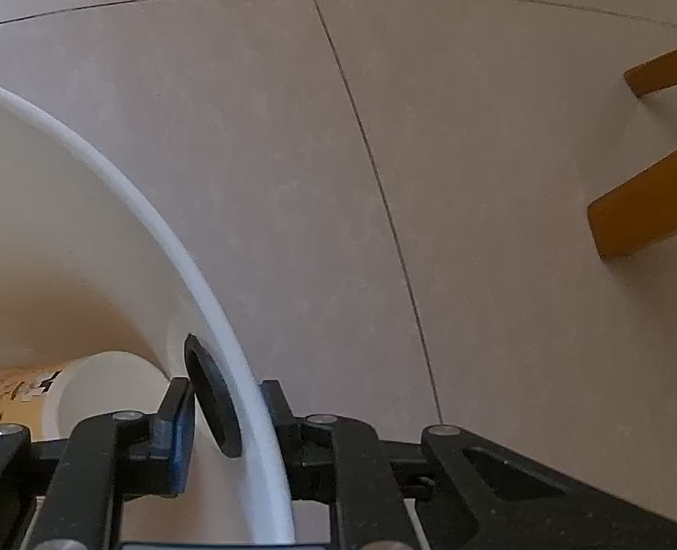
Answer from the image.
Point 335,294 vs point 364,25, which is nearer the lens?
a. point 364,25 b. point 335,294
b.
Can you see whether point 341,22 or point 547,30 is farther from the camera?
a. point 341,22 b. point 547,30
b.
How far is point 364,25 to point 341,22?
a. 3.8 cm b. 9.5 cm c. 2.4 cm d. 6.0 cm
c.
